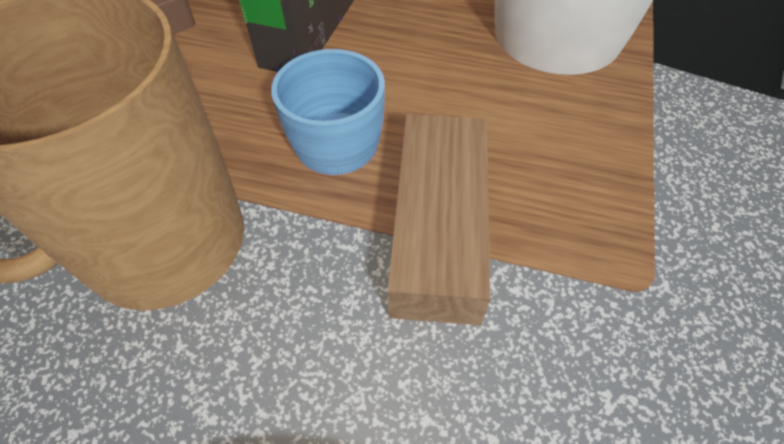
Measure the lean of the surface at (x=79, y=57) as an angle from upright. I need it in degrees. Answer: Approximately 0 deg
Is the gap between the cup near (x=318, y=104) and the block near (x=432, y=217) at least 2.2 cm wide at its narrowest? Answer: No
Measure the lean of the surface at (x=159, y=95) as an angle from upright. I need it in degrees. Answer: Approximately 0 deg
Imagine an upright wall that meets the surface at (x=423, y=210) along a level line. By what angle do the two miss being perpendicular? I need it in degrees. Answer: Approximately 0 deg
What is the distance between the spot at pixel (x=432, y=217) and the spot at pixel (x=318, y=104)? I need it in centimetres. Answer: Approximately 10.8 cm
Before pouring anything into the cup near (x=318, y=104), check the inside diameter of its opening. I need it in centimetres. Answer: Approximately 5.0 cm
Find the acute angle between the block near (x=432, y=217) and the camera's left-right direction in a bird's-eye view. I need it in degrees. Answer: Approximately 85 deg
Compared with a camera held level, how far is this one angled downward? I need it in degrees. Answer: Approximately 55 deg
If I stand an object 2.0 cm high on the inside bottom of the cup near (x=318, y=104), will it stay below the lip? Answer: Yes
